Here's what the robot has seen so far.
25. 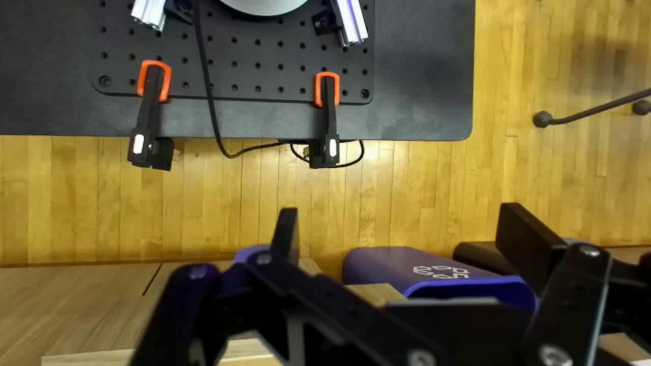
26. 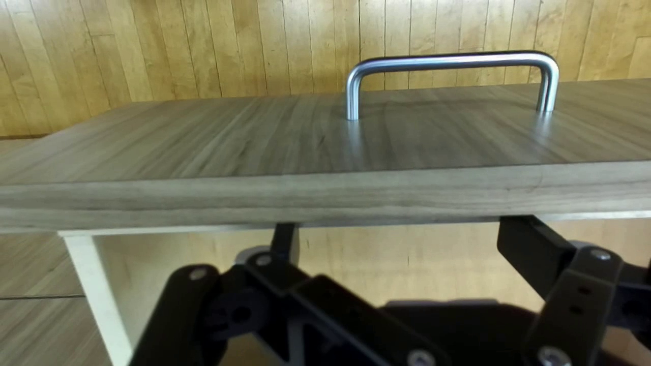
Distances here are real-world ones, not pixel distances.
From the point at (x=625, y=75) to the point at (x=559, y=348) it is forty-three inches.
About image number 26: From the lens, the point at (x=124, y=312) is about seven inches away.
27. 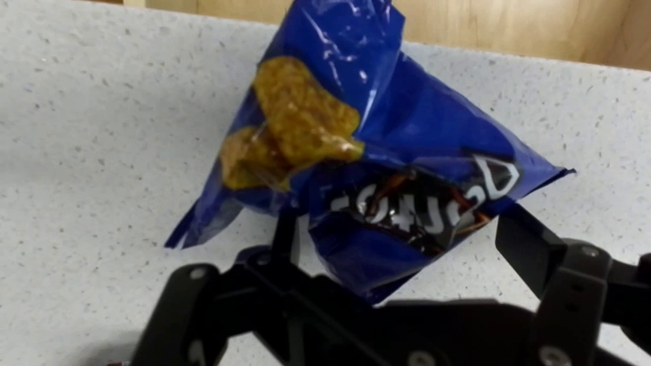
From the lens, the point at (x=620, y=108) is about seven inches away.
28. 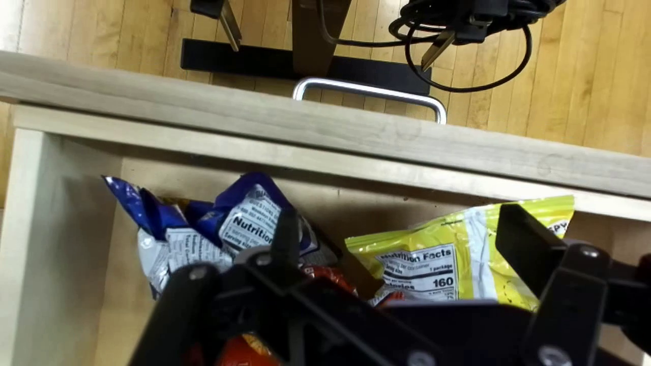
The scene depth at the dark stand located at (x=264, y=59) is thirty-six inches.
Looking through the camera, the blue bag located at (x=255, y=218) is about eight inches away.
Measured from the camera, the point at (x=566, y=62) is forty-one inches away.
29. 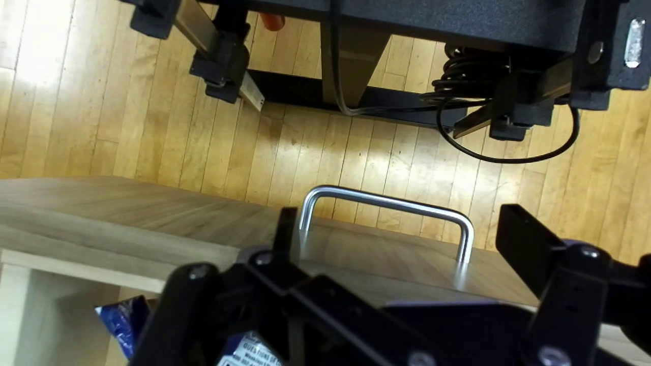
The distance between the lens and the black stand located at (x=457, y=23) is seven inches.
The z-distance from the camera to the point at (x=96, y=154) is thirty-eight inches.
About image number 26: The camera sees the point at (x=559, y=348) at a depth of three inches.
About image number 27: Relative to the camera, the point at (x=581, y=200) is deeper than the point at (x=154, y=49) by one inch.
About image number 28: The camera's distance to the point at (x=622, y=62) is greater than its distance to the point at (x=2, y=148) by six inches.
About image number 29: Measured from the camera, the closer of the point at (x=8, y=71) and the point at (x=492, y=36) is the point at (x=492, y=36).
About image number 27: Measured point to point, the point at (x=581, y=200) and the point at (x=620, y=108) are two inches apart.
